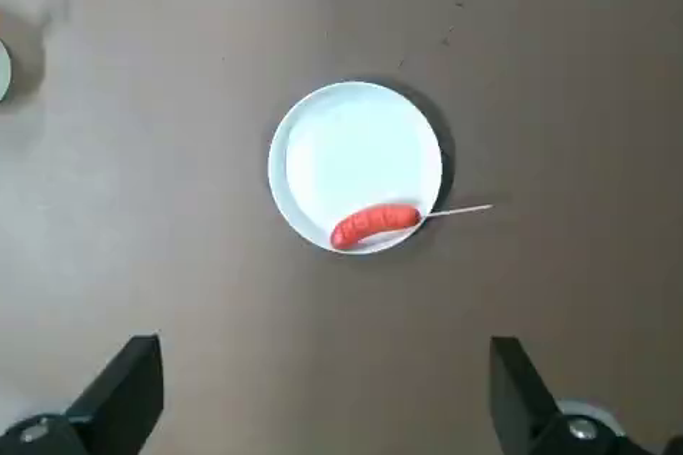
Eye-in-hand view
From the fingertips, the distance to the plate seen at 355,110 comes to 450 millimeters.
